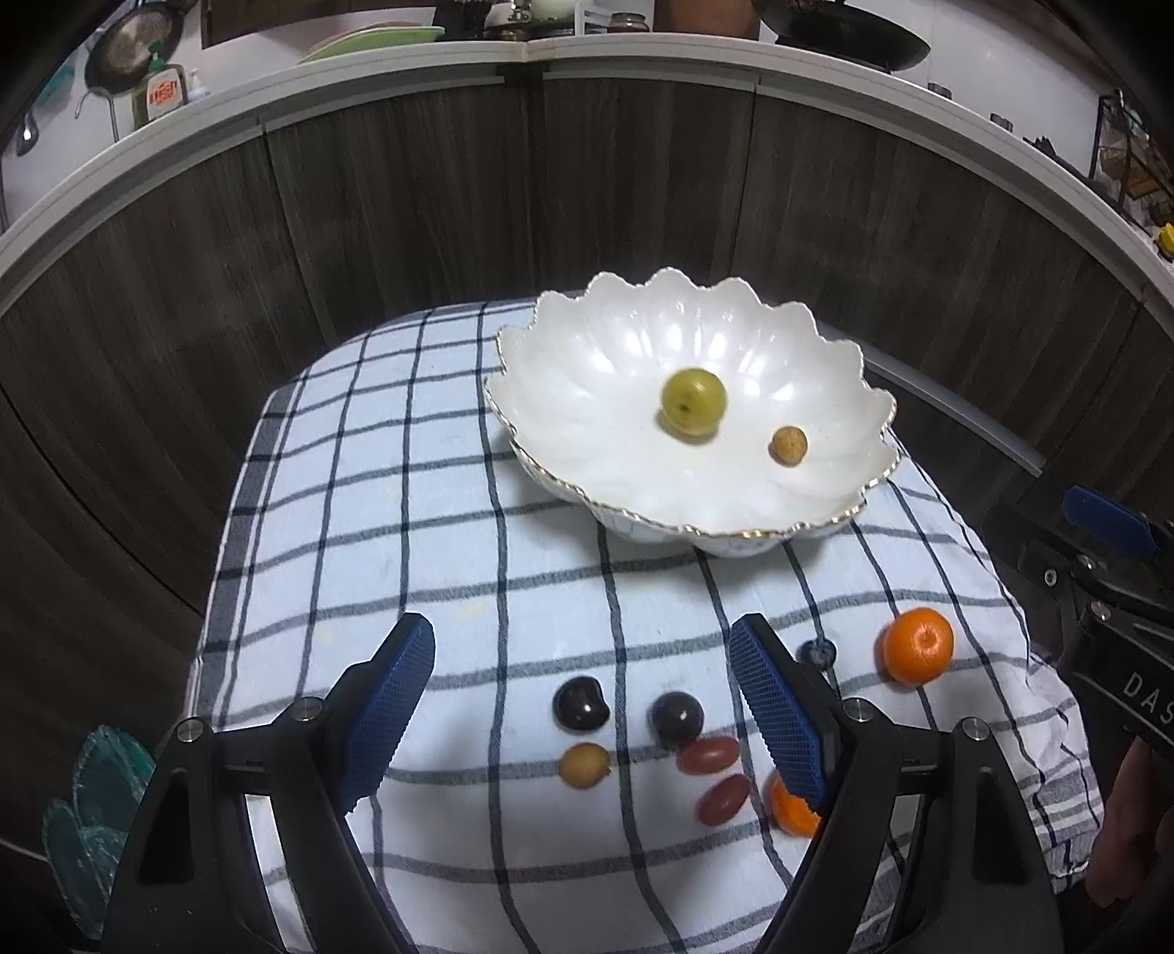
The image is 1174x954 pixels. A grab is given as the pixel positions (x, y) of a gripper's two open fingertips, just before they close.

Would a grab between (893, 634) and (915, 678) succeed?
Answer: No

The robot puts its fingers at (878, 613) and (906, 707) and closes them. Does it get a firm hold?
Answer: Yes

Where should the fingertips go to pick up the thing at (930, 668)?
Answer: [[879, 610], [927, 703]]

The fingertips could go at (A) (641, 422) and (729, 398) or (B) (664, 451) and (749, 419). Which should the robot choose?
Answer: A

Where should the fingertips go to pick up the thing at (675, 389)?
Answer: [[642, 412], [739, 415]]

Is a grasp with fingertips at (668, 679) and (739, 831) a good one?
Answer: Yes

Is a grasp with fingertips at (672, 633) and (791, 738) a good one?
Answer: No

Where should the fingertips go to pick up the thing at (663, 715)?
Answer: [[670, 682], [733, 831]]

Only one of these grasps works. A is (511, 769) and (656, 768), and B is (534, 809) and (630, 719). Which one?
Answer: A

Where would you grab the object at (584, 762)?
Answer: [[539, 757], [631, 773]]

